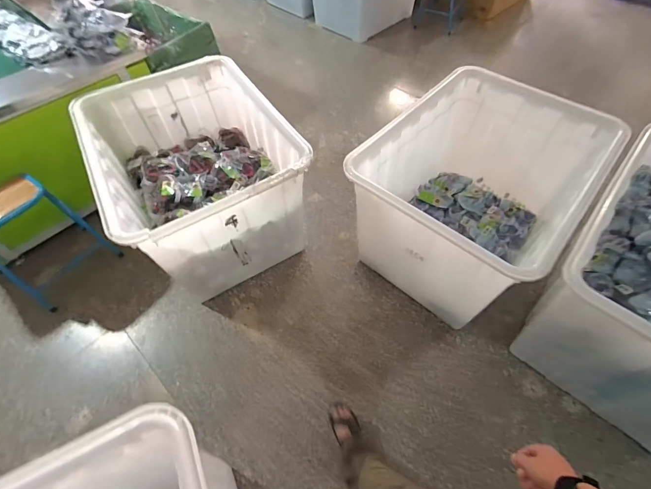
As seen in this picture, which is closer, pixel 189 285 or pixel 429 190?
pixel 189 285

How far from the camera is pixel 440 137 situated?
179.6cm

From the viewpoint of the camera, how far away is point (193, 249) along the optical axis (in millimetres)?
1297

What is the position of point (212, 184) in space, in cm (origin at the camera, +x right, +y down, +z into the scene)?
(-51.3, -27.6, 155.3)

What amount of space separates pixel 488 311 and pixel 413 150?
0.82m

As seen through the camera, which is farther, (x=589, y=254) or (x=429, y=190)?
(x=429, y=190)

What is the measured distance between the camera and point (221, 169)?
1.56m

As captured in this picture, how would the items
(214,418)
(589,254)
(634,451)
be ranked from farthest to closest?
1. (634,451)
2. (214,418)
3. (589,254)

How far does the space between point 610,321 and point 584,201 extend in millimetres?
368

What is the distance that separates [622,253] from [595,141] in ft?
1.43

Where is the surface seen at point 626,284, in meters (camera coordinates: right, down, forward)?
(0.988, 0.130, 1.093)

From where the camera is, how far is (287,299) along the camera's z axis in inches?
65.80

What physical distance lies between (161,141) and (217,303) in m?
0.92

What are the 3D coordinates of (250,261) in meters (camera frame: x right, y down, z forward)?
(-0.351, 0.079, 1.592)

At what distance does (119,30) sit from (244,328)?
4.983ft

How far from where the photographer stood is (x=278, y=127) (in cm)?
140.6

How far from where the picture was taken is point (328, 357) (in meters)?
1.50

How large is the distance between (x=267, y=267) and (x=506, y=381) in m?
1.21

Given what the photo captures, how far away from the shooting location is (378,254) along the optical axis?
1574mm

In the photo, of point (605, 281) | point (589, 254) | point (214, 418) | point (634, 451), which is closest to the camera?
point (589, 254)

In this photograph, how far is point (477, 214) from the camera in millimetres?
1731

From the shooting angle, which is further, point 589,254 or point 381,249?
point 381,249

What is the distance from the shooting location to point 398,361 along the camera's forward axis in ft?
4.95
